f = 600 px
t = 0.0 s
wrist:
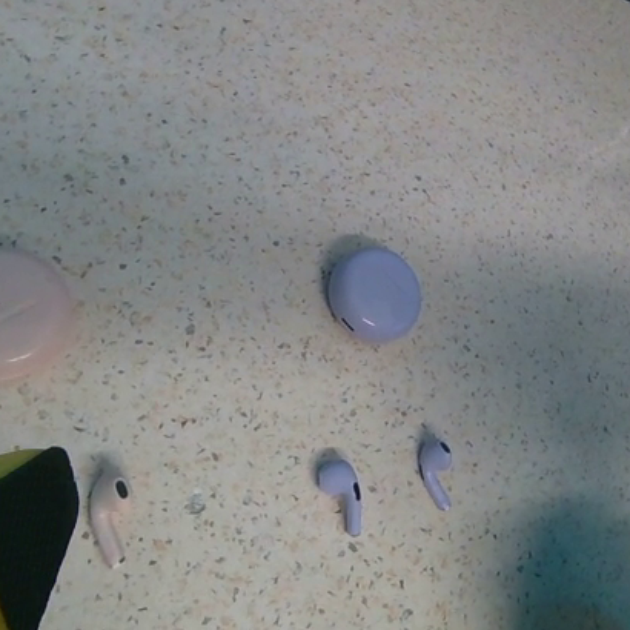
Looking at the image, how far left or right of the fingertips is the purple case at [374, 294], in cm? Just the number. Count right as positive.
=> +0.6
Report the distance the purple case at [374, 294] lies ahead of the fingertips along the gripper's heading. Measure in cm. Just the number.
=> 18.5
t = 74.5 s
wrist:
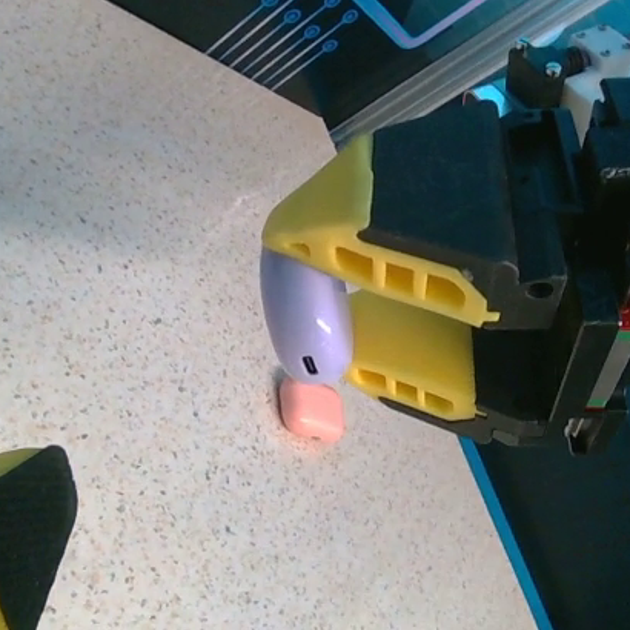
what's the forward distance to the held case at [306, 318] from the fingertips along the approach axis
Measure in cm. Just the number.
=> 6.7
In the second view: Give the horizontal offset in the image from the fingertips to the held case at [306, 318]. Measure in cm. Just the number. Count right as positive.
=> -1.4
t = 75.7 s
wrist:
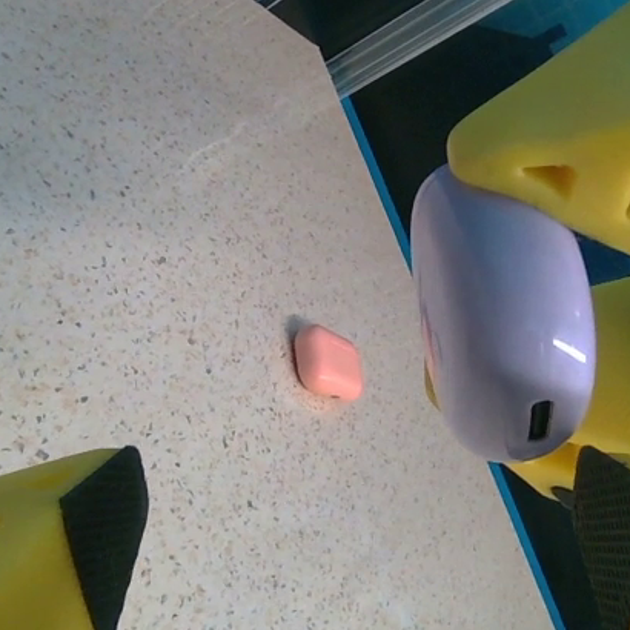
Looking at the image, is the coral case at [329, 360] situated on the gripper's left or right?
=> left
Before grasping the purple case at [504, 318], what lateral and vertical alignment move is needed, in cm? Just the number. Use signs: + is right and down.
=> [+1.9, -3.1]
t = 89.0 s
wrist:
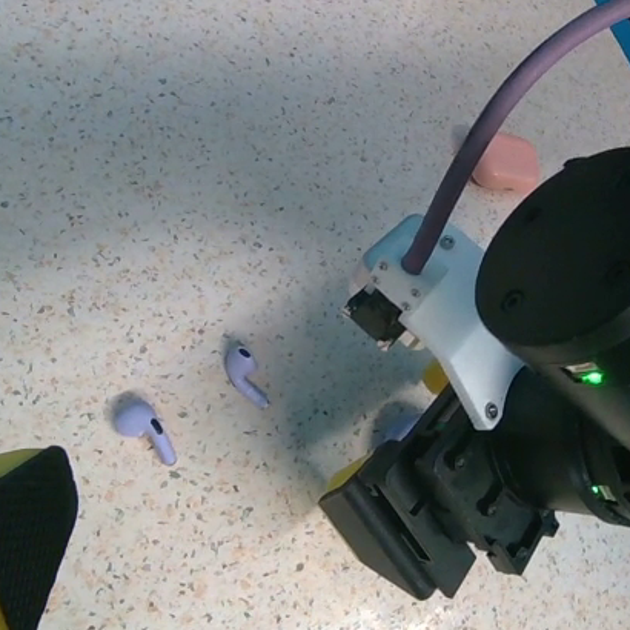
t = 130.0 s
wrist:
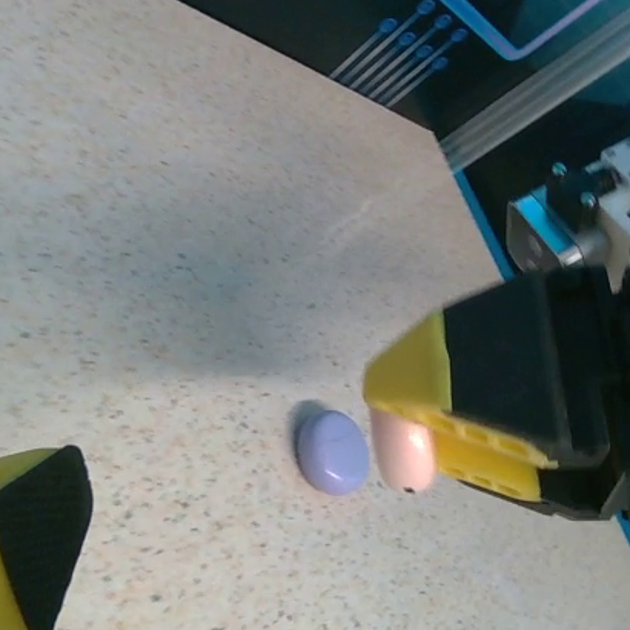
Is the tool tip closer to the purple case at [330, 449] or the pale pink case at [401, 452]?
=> pale pink case
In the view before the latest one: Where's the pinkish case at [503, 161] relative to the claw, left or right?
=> right
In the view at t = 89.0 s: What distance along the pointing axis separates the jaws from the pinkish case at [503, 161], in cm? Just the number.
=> 34.6
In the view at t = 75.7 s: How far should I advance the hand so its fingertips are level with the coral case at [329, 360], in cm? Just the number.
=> 23.8
